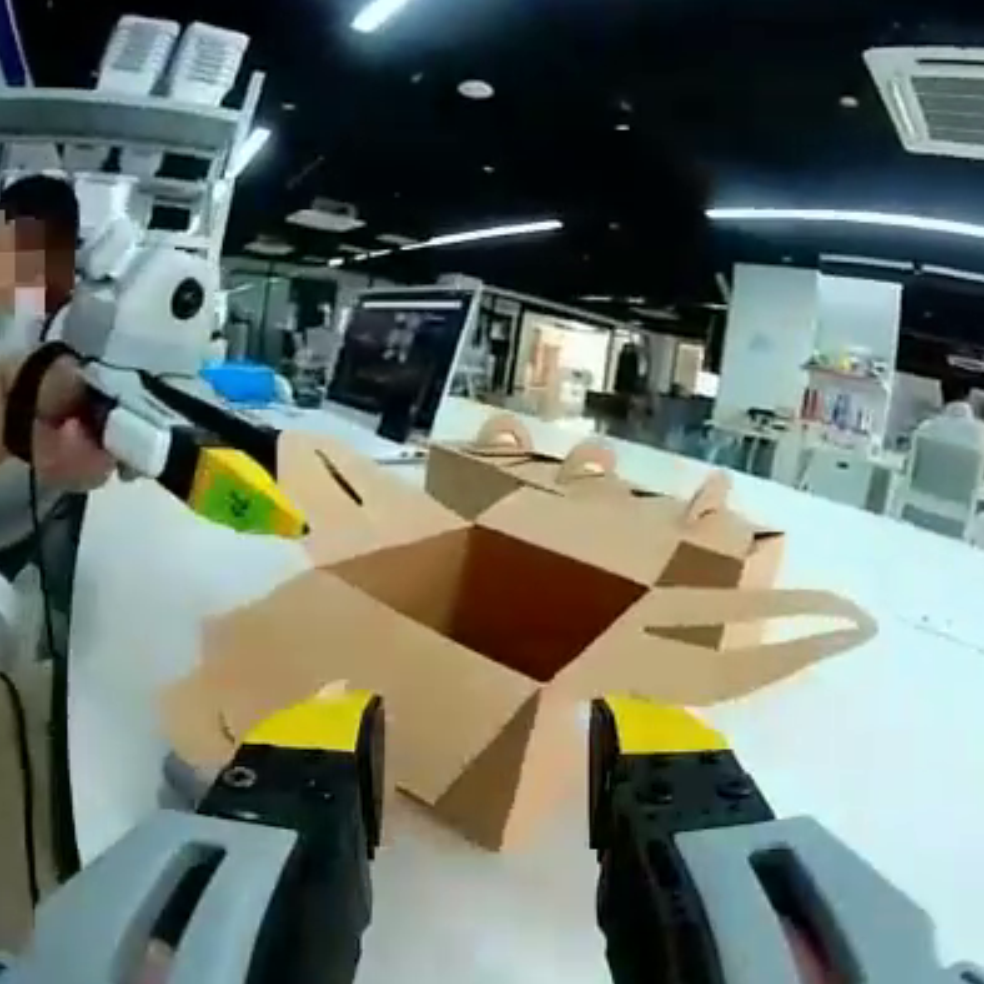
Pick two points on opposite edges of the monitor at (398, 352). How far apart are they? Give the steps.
Actual size ~ 22.3 cm
Edges: (378, 416), (420, 288)
Size in pixels = sqrt((420 - 378)**2 + (416 - 288)**2) = 135 px
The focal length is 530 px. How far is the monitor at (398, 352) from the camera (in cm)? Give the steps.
Depth = focal length * actual size / size in pixels = 530 * 22.3 / 135 = 87.5 cm
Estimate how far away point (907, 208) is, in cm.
246.4
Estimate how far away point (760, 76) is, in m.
1.906
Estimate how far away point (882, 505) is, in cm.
251.5
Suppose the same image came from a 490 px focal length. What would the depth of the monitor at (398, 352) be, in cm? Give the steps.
Depth = focal length * actual size / size in pixels = 490 * 22.3 / 135 = 80.9 cm
